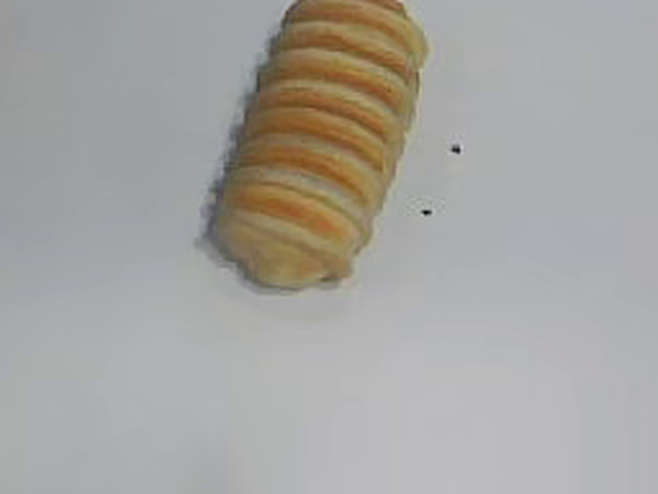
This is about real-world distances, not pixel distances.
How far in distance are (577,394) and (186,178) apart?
166 mm

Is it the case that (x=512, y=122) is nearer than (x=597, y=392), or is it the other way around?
(x=597, y=392)

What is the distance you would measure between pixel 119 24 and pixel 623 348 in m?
0.254

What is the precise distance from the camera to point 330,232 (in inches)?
16.92

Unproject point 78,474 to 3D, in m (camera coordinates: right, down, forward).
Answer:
(-0.076, 0.068, 0.407)

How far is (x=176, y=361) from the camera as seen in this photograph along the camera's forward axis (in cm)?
43.6

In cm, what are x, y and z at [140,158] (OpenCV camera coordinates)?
(-7.2, -3.4, 50.3)

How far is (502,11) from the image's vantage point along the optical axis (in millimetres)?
567

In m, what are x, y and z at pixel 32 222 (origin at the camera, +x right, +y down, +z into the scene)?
(-0.107, -0.009, 0.478)

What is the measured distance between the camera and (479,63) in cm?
54.5

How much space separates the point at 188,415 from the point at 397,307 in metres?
0.081

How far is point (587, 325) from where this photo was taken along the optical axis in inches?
17.66

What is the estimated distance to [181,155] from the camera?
50.4 cm

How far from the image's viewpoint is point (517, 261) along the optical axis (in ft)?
1.536

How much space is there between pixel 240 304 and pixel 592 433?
12.4 centimetres

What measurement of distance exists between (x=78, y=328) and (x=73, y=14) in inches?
6.82

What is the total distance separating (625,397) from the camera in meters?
0.429

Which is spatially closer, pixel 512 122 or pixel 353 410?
pixel 353 410

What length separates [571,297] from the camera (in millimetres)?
457

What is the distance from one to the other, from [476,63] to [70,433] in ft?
0.766
